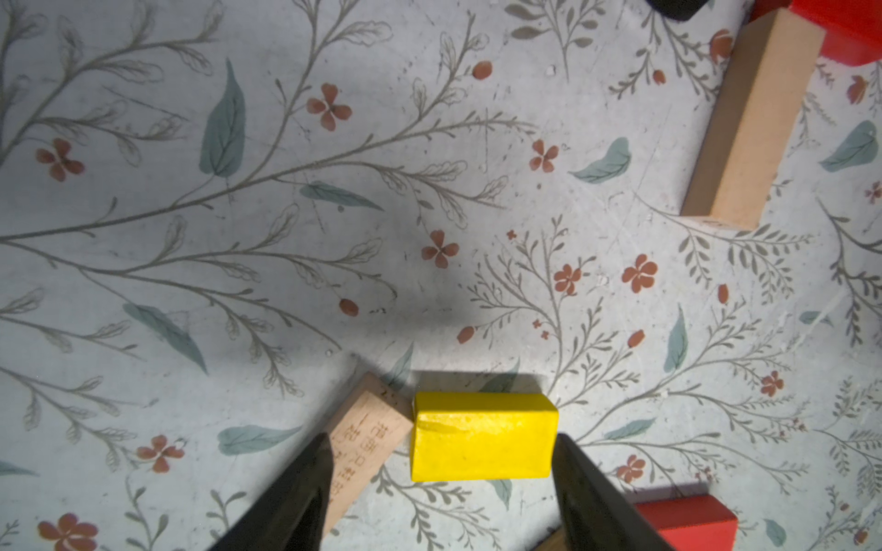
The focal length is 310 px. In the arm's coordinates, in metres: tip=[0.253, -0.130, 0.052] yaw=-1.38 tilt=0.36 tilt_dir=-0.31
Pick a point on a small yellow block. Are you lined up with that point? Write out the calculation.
Small yellow block: at (482, 437)
Going straight down, the gripper lands at: (427, 398)
Gap right in the image ~ 0.023 m
Gap up in the image ~ -0.015 m
Image right, in the arm's axes = (cos(yaw), sin(yaw)) = (cos(-1.38), sin(-1.38)) = (0.190, -0.982)
Image up, in the arm's axes = (-sin(yaw), cos(yaw)) = (0.982, 0.190)
Move = gap right * image right + gap up * image up = 0.023 * (0.190, -0.982) + (-0.015) * (0.982, 0.190) = (-0.010, -0.025) m
Goal = tip + move = (0.253, -0.130) + (-0.010, -0.025) = (0.243, -0.155) m
Distance to move = sqrt((-0.010)**2 + (-0.025)**2) = 0.027 m
Lined up (within 0.02 m)? 0.027 >= 0.02, so no
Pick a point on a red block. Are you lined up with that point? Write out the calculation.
Red block: at (696, 525)
Going straight down, the gripper lands at: (427, 398)
Gap right in the image ~ 0.135 m
Gap up in the image ~ -0.074 m
Image right, in the arm's axes = (cos(yaw), sin(yaw)) = (cos(-1.38), sin(-1.38)) = (0.190, -0.982)
Image up, in the arm's axes = (-sin(yaw), cos(yaw)) = (0.982, 0.190)
Move = gap right * image right + gap up * image up = 0.135 * (0.190, -0.982) + (-0.074) * (0.982, 0.190) = (-0.047, -0.147) m
Goal = tip + move = (0.253, -0.130) + (-0.047, -0.147) = (0.206, -0.277) m
Distance to move = sqrt((-0.047)**2 + (-0.147)**2) = 0.154 m
Lined up (within 0.02 m)? 0.154 >= 0.02, so no
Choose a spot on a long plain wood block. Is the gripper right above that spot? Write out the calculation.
Long plain wood block: at (776, 50)
Going straight down, the gripper lands at: (427, 398)
Gap right in the image ~ 0.133 m
Gap up in the image ~ 0.126 m
Image right, in the arm's axes = (cos(yaw), sin(yaw)) = (cos(-1.38), sin(-1.38)) = (0.190, -0.982)
Image up, in the arm's axes = (-sin(yaw), cos(yaw)) = (0.982, 0.190)
Move = gap right * image right + gap up * image up = 0.133 * (0.190, -0.982) + 0.126 * (0.982, 0.190) = (0.149, -0.107) m
Goal = tip + move = (0.253, -0.130) + (0.149, -0.107) = (0.402, -0.237) m
Distance to move = sqrt(0.149**2 + (-0.107)**2) = 0.183 m
Lined up (within 0.02 m)? 0.183 >= 0.02, so no
